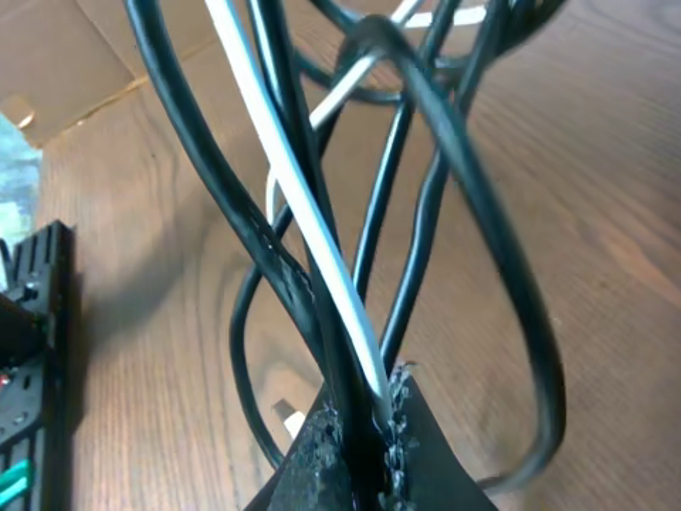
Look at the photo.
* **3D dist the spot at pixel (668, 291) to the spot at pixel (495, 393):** 11.3 centimeters
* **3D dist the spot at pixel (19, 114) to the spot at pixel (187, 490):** 79.1 centimeters
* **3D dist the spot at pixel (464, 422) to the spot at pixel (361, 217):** 19.2 centimeters
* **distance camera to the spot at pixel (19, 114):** 80.4 centimeters
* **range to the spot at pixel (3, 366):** 38.1 centimeters
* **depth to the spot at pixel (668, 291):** 24.9 centimeters
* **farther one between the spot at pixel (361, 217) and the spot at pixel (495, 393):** the spot at pixel (361, 217)
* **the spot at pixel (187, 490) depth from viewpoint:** 28.7 centimeters
